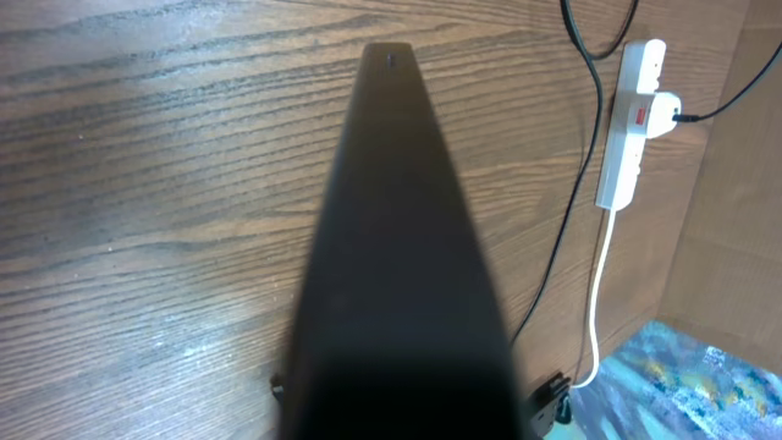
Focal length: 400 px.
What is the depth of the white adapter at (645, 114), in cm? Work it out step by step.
Actual span ≈ 20.2 cm
Edges: (628, 203), (659, 41)
Apparent span = √((659 - 628)² + (203 - 41)²) = 165 px
Distance from the camera = focal length × actual span / apparent span = 400 × 20.2 / 165 = 49.0 cm
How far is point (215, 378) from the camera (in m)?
0.268
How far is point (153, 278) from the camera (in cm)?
22.5
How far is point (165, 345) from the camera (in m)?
0.241
